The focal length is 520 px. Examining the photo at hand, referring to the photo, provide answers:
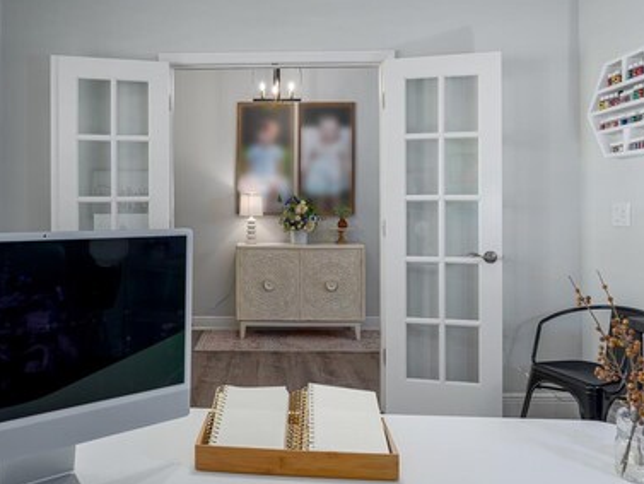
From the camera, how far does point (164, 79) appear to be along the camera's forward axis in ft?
9.63

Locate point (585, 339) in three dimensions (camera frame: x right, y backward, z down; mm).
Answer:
(1495, -3281, 549)

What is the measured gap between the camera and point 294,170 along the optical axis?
5.09 meters

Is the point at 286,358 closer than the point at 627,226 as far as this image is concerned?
No

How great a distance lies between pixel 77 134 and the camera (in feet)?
9.29

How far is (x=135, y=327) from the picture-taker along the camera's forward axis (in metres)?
1.00

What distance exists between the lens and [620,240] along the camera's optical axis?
9.61 ft

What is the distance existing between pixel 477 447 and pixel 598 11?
8.94 ft

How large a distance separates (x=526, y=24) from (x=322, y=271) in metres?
2.49

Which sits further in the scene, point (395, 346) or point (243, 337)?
point (243, 337)

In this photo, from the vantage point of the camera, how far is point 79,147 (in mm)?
2857

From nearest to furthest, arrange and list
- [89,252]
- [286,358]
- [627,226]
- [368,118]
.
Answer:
[89,252] → [627,226] → [286,358] → [368,118]

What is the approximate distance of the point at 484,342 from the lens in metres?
3.09

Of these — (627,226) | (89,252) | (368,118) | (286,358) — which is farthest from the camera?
(368,118)

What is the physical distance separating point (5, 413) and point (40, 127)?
2595mm

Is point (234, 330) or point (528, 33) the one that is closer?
point (528, 33)

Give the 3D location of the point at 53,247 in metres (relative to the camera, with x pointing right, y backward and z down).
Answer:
(-0.49, -0.89, 0.01)

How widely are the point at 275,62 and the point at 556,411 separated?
105 inches

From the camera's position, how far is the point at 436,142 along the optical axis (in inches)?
121

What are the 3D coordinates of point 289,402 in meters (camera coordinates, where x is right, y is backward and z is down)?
(-0.08, -1.26, 0.38)

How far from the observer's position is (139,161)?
9.69 ft

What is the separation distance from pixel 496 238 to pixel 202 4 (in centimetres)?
218

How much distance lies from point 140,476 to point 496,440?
2.58ft
